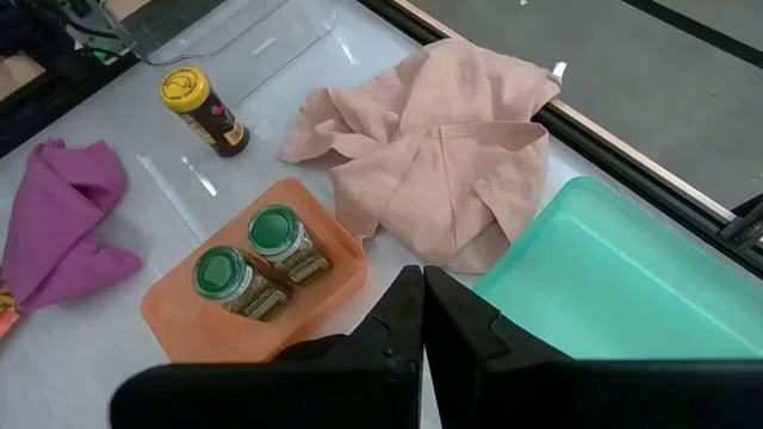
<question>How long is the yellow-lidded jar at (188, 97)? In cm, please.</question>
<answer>11.0</answer>
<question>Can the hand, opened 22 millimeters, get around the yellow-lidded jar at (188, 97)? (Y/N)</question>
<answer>N</answer>
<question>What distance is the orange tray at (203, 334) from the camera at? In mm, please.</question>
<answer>371</answer>
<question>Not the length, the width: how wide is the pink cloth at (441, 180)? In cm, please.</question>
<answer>29.0</answer>
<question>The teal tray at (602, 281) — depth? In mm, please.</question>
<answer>366</answer>
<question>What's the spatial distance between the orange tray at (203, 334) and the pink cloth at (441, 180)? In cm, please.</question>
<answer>28.2</answer>
